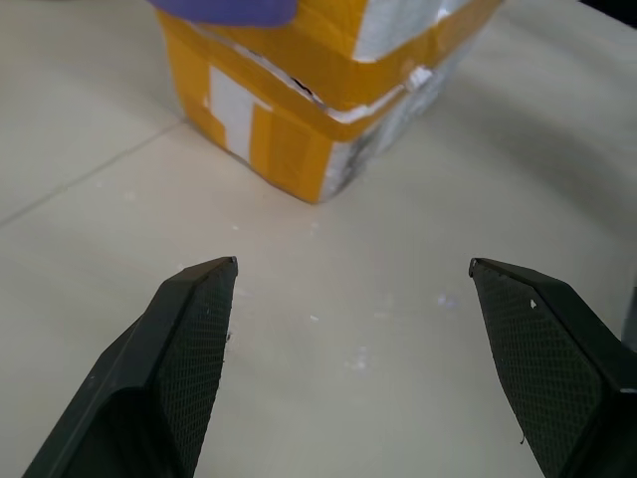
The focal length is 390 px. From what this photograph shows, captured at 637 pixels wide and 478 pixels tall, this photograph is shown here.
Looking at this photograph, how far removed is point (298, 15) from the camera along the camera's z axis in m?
0.192

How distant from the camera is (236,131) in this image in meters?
0.297

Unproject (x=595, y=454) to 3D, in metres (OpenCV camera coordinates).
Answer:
(0.043, 0.033, 0.060)

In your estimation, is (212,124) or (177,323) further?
(212,124)

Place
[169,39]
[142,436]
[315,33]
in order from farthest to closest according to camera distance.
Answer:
[169,39], [315,33], [142,436]

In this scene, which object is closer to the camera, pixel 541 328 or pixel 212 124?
pixel 541 328

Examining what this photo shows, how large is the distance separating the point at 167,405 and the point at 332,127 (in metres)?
0.202

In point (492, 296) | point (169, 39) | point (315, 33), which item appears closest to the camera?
point (492, 296)

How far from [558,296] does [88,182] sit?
1.043ft

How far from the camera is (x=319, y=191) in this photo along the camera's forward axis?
11.89 inches

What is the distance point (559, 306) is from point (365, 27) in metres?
0.162

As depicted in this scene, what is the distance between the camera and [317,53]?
0.203 metres

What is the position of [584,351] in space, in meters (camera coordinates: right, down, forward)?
(0.042, 0.017, 0.061)

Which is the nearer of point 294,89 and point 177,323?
point 177,323

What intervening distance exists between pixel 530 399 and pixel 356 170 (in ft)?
0.878

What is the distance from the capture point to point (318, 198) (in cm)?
31.1

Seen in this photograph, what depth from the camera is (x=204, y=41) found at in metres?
0.248

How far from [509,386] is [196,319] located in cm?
6.6

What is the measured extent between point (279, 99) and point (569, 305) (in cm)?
21.3

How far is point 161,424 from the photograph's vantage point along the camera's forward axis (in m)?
0.060

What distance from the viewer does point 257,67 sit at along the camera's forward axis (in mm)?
236

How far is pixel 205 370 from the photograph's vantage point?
0.077 metres

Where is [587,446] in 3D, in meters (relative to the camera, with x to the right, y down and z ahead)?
(0.042, 0.032, 0.061)
